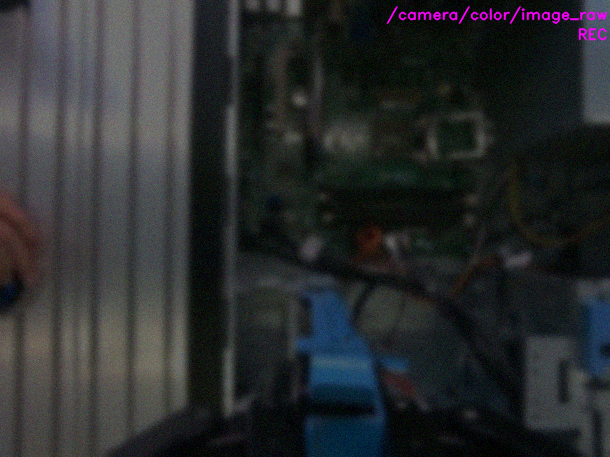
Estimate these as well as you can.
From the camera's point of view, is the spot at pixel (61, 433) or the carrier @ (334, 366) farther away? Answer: the spot at pixel (61, 433)
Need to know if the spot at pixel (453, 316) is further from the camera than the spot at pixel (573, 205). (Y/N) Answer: N
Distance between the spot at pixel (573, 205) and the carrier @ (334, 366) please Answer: 40.1 centimeters
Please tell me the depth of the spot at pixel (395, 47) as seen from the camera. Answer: 39.2 centimeters
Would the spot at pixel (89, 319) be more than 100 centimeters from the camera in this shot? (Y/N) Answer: N
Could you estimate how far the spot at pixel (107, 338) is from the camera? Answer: 40.0 centimeters
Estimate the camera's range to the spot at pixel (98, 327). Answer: 40.0 centimeters
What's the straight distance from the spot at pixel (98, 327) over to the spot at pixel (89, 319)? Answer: 1.3 centimeters
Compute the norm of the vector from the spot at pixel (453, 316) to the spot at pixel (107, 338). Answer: 34.8 centimeters
